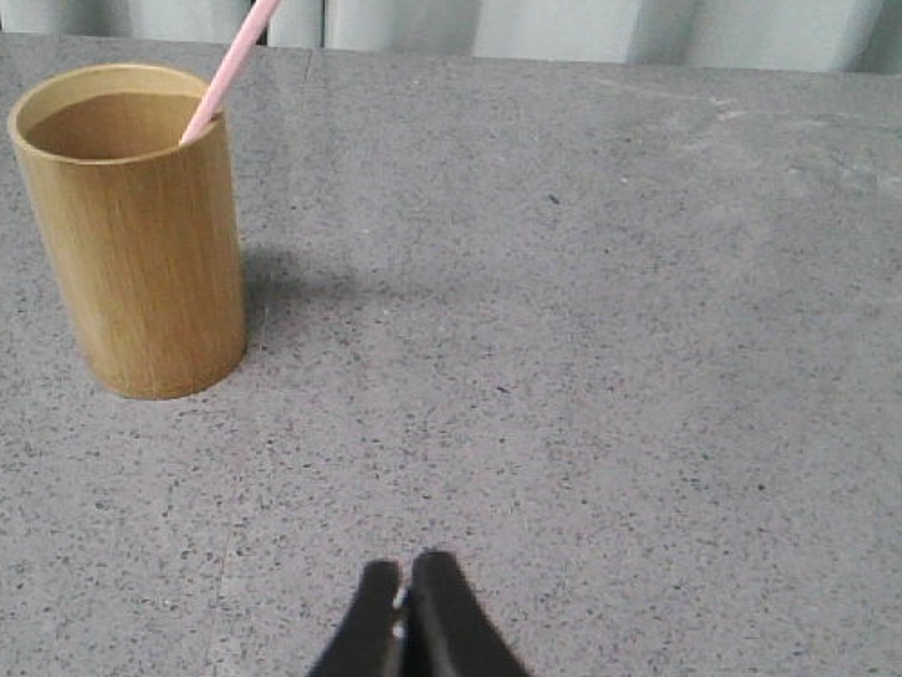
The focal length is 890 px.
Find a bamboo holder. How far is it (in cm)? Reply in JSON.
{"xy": [134, 212], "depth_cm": 34.2}
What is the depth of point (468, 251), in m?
0.52
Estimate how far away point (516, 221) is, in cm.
53.8
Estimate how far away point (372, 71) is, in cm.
66.1
